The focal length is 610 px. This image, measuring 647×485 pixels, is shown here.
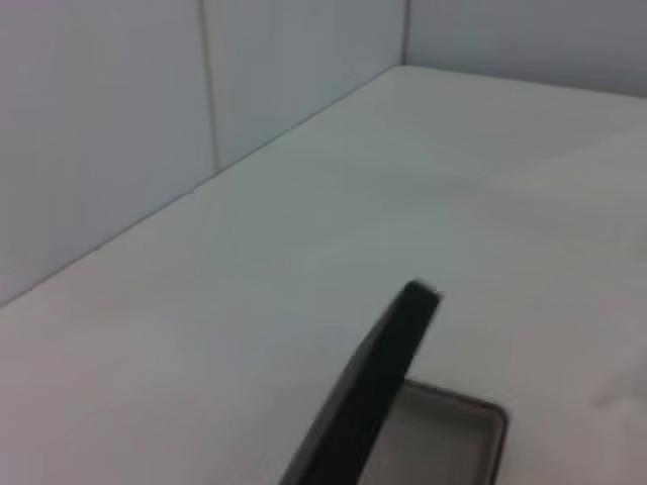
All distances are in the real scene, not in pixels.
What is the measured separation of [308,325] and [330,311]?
0.019 metres

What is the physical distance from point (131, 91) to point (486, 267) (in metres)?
0.272

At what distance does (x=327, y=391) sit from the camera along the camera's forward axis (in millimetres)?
328

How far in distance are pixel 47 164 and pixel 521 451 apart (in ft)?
1.039

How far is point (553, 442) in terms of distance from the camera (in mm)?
299

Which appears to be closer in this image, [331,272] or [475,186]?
[331,272]

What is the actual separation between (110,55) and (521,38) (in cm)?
51.5

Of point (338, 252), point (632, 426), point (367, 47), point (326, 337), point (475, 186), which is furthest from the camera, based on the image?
point (367, 47)

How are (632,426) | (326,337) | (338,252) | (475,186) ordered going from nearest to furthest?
1. (632,426)
2. (326,337)
3. (338,252)
4. (475,186)

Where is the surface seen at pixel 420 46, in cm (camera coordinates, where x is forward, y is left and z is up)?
(78.9, -13.2, 25.4)

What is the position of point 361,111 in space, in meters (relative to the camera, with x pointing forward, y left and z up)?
(0.671, -0.049, 0.146)

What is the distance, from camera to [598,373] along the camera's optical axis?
33.7cm

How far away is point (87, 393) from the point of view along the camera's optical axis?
13.04 inches

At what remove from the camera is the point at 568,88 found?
72.4 cm

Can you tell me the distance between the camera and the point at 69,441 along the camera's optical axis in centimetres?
30.5

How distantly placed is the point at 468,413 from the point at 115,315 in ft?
0.718

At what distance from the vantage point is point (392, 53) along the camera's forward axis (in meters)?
0.783

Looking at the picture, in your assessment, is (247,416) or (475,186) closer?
(247,416)

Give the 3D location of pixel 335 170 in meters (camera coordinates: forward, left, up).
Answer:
(0.553, -0.017, 0.068)

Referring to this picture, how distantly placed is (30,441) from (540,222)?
36.9 cm

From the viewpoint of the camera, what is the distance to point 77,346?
0.363m

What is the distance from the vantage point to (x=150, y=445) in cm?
30.2

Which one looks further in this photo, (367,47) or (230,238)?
(367,47)
